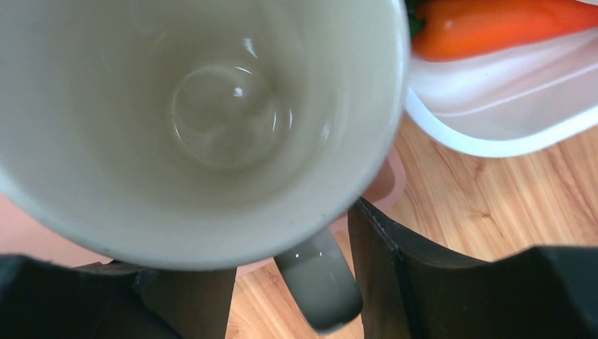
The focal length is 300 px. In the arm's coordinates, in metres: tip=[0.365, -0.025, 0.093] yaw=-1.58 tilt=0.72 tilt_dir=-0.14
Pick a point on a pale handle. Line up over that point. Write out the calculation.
Pale handle: pixel (335, 304)
Where the gripper would land: (277, 175)
Error right in the image ≈ 0.013 m
Error up in the image ≈ -0.018 m
Image right, in the arm's axes = (cos(yaw), sin(yaw)) = (cos(-1.58), sin(-1.58)) = (-0.009, -1.000)
Image up, in the arm's axes = (-sin(yaw), cos(yaw)) = (1.000, -0.009)
Move = error right × image right + error up × image up = 0.013 × (-0.009, -1.000) + (-0.018) × (1.000, -0.009) = (-0.018, -0.013) m
New position = tip + move = (0.365, -0.025) + (-0.018, -0.013) = (0.347, -0.038) m
Length of the move = √((-0.018)² + (-0.013)²) = 0.022 m
Lined up already (within 0.02 m)? 0.022 ≥ 0.02, so no
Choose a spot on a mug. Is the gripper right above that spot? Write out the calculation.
Mug: pixel (200, 116)
Where the gripper would land: (277, 175)
Error right in the image ≈ -0.049 m
Error up in the image ≈ 0.044 m
Image right, in the arm's axes = (cos(yaw), sin(yaw)) = (cos(-1.58), sin(-1.58)) = (-0.009, -1.000)
Image up, in the arm's axes = (-sin(yaw), cos(yaw)) = (1.000, -0.009)
Move = error right × image right + error up × image up = -0.049 × (-0.009, -1.000) + 0.044 × (1.000, -0.009) = (0.044, 0.049) m
New position = tip + move = (0.365, -0.025) + (0.044, 0.049) = (0.409, 0.024) m
Length of the move = √(0.044² + 0.049²) = 0.066 m
Lined up (within 0.02 m)? 0.066 ≥ 0.02, so no
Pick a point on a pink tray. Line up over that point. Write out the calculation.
Pink tray: pixel (27, 239)
Where the gripper would land: (277, 175)
Error right in the image ≈ -0.174 m
Error up in the image ≈ -0.040 m
Image right, in the arm's axes = (cos(yaw), sin(yaw)) = (cos(-1.58), sin(-1.58)) = (-0.009, -1.000)
Image up, in the arm's axes = (-sin(yaw), cos(yaw)) = (1.000, -0.009)
Move = error right × image right + error up × image up = -0.174 × (-0.009, -1.000) + (-0.040) × (1.000, -0.009) = (-0.038, 0.174) m
New position = tip + move = (0.365, -0.025) + (-0.038, 0.174) = (0.327, 0.149) m
Length of the move = √((-0.038)² + 0.174²) = 0.178 m
Lined up already (within 0.02 m)? 0.178 ≥ 0.02, so no
